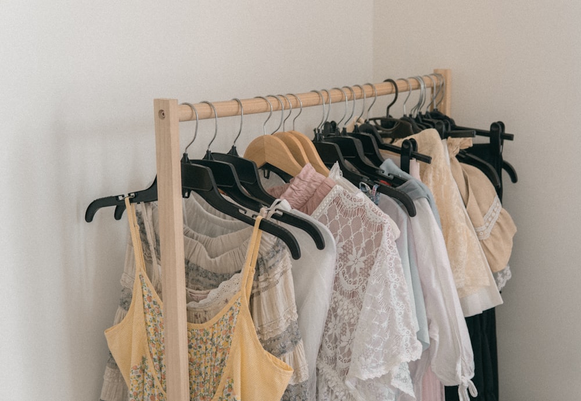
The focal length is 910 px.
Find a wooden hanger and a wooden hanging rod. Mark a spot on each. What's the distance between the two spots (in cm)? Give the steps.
Wooden hanger: at (272, 151), depth ≈ 193.8 cm
Wooden hanging rod: at (307, 99), depth ≈ 200.2 cm
Offset in the image plane ≈ 14.1 cm
Depth offset = 200.2 - 193.8 = 6.4 cm
Straight-line distance = √(offset in the image plane² + depth offset²) = √(14.1² + 6.4²) = 15.5 cm
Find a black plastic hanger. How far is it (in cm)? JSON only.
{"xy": [208, 193], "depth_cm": 175.9}
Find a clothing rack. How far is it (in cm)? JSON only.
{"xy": [174, 201], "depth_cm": 171.0}
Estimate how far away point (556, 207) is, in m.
2.39
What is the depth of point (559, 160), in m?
2.36
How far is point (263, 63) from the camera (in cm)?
234.7
